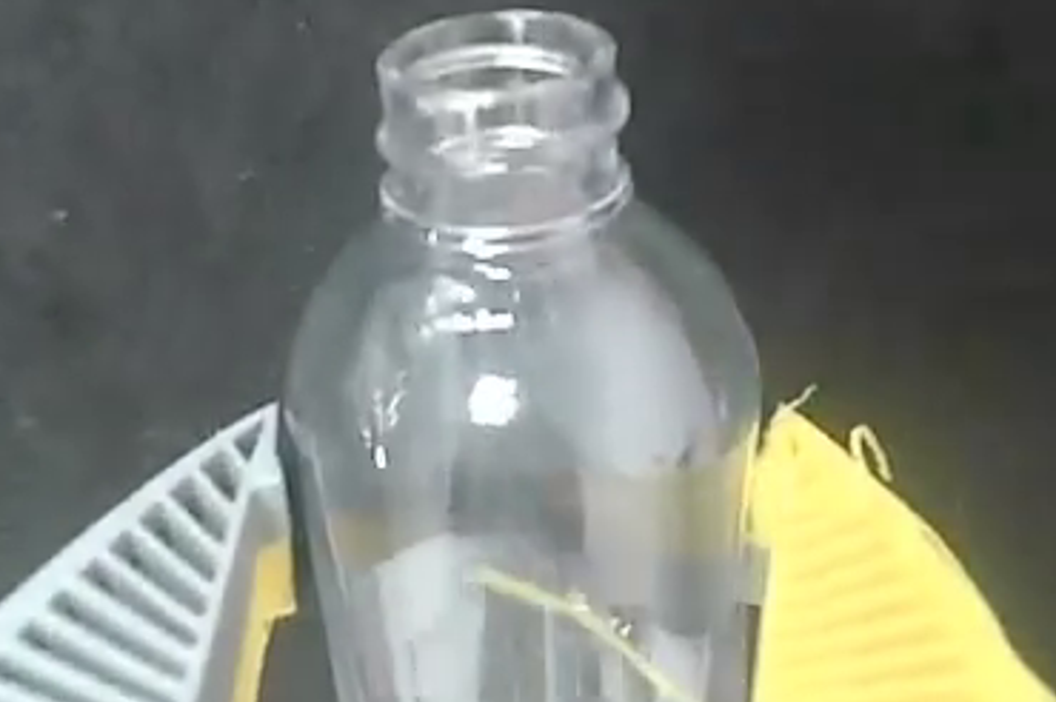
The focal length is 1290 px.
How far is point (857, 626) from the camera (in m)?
0.100
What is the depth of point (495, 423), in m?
0.111
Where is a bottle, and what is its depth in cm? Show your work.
Position in the image: (523, 400)
Edges: (292, 490), (743, 490)
Size in pixels = 743 - 292 = 451 px
Actual size ≈ 4.2 cm
Depth = focal length × actual size / size in pixels = 1290 × 4.2 / 451 = 12.0 cm
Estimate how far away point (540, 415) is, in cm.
11.1
